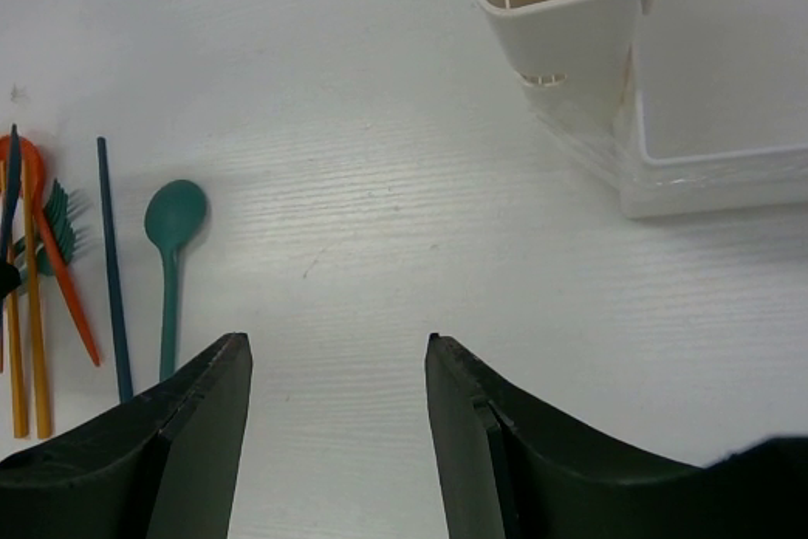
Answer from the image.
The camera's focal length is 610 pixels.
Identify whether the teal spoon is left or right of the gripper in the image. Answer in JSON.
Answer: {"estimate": "left"}
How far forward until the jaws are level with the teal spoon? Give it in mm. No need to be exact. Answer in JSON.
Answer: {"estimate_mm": 185}
